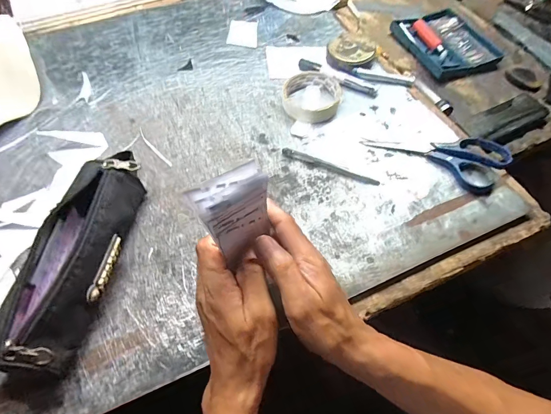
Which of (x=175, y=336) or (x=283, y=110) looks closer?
(x=175, y=336)

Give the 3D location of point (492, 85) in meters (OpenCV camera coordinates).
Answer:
(0.355, -0.199, 0.581)

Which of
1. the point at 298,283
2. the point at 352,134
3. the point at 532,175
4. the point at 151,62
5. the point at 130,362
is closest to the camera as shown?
the point at 298,283

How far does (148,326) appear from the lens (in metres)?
0.360

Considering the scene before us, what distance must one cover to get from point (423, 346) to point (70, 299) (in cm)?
137.0

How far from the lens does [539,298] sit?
3.917 ft

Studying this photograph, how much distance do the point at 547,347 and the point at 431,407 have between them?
127.7cm

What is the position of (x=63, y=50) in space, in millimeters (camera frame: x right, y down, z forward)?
(-356, -264, 596)

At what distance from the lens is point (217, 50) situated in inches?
23.42

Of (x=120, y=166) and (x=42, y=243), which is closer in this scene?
(x=42, y=243)

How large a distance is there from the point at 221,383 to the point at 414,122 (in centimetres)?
41.6

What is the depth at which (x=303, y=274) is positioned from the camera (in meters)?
0.283

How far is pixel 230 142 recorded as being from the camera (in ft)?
1.604

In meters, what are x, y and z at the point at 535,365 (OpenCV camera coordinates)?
(0.922, 0.563, 1.258)

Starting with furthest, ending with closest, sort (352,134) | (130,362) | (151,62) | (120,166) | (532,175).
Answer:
(532,175) > (151,62) > (352,134) > (120,166) > (130,362)

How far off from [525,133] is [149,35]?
623mm

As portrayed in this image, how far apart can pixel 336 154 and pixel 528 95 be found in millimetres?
346

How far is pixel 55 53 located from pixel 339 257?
0.570 metres

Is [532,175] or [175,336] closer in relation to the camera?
[175,336]

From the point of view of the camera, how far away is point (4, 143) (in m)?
0.485

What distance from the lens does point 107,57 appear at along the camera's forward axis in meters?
0.584

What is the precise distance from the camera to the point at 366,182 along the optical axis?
0.448 meters

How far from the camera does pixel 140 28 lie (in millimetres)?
624
